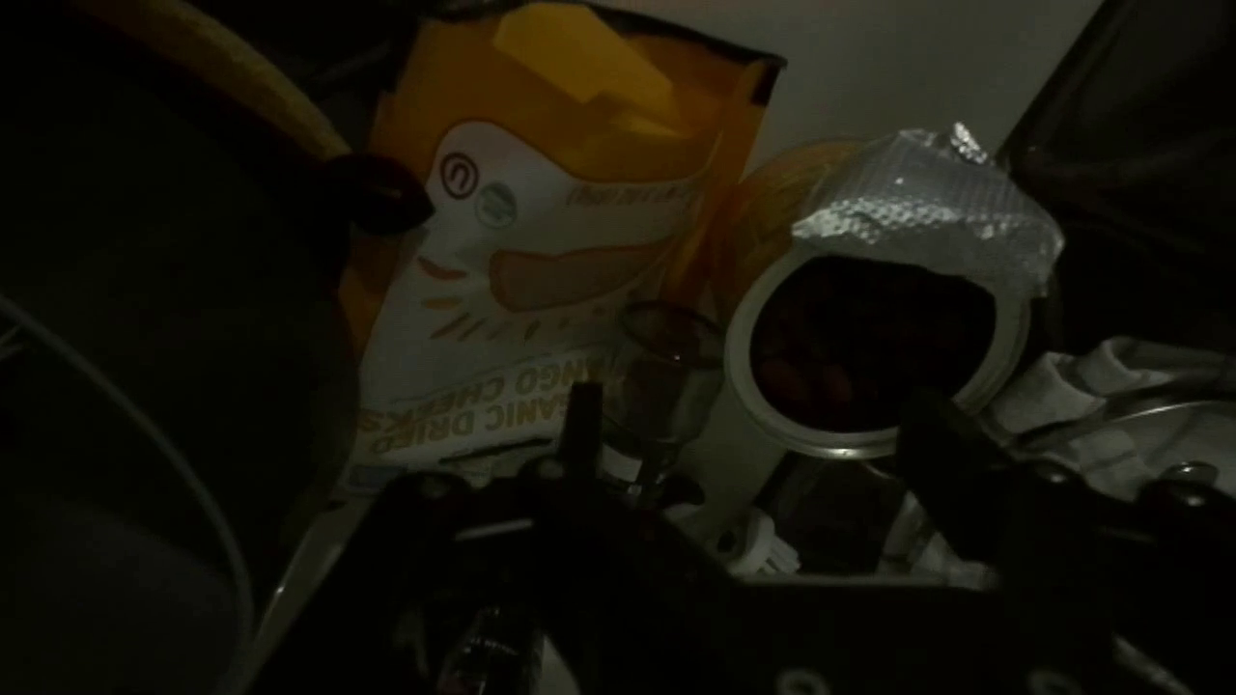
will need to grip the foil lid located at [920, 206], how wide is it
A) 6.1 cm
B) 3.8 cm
A
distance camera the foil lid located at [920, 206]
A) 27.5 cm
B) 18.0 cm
B
